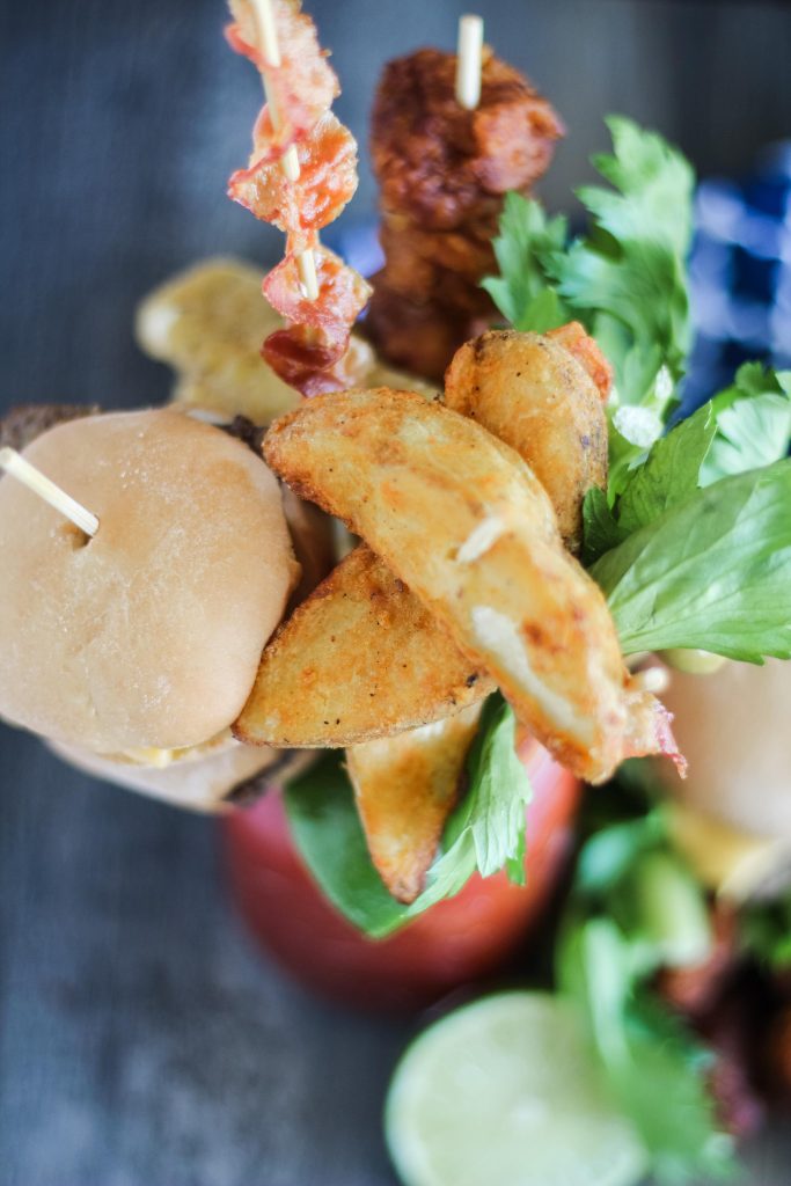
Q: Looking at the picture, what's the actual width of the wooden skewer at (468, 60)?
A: 0.5 cm
